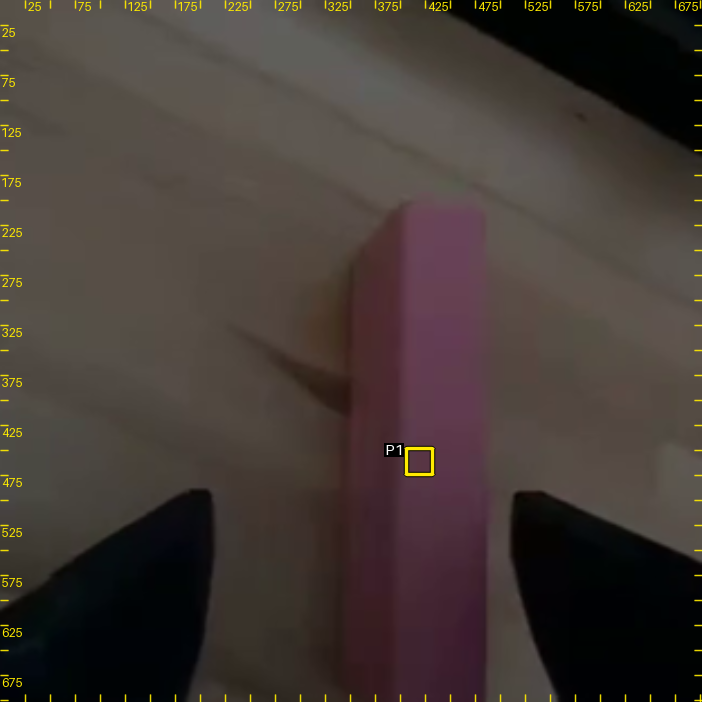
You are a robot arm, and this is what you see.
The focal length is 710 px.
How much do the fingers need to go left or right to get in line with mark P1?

0.7 centimetres right.

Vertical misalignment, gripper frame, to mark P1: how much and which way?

1.0 centimetres up.

